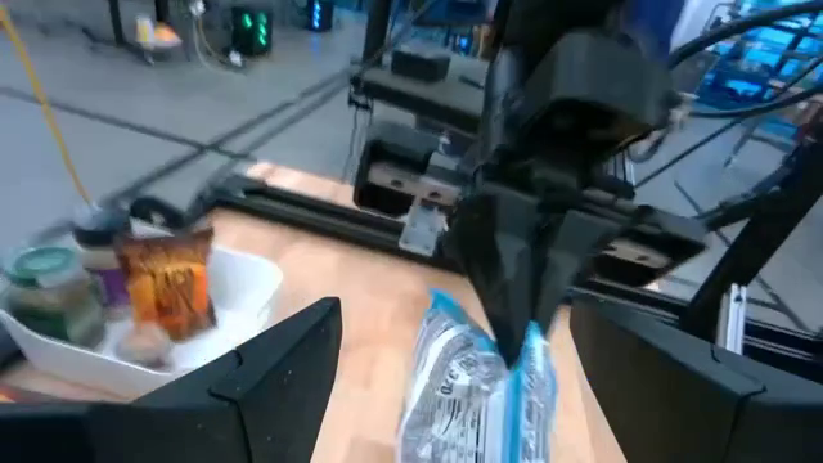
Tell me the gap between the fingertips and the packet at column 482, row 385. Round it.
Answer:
approximately 7 cm
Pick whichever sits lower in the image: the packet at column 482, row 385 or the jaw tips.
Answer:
the packet at column 482, row 385
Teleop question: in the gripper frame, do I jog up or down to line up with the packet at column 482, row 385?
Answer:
down
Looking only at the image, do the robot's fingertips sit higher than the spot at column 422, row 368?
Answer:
yes
